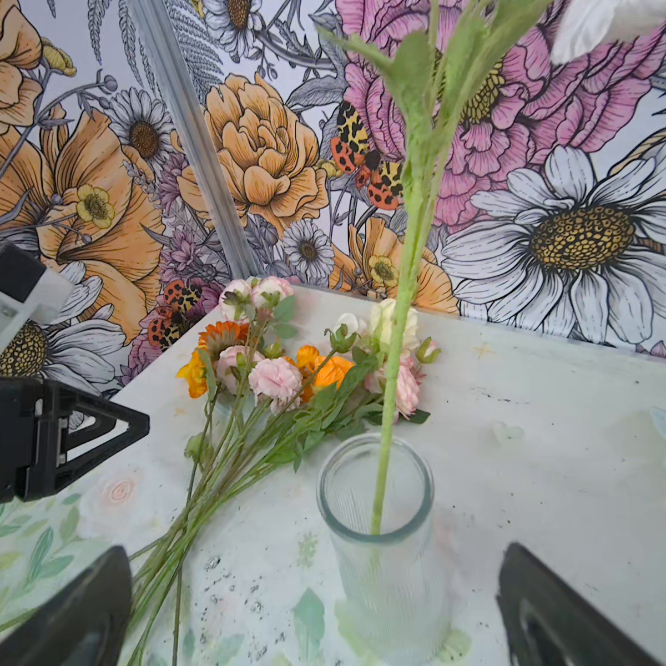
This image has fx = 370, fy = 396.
Query: The pink flower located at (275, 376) stays put; if you carried the vase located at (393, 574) there, would you move it right or left across the image?
Result: Left.
Query: To place the pink flower at the vase, would a person move it down or up in the picture?
Result: Down.
Query: The vase is fixed in place. Closer to the camera or farther from it: which way does the pink flower have to go to reach it?
Result: Closer.
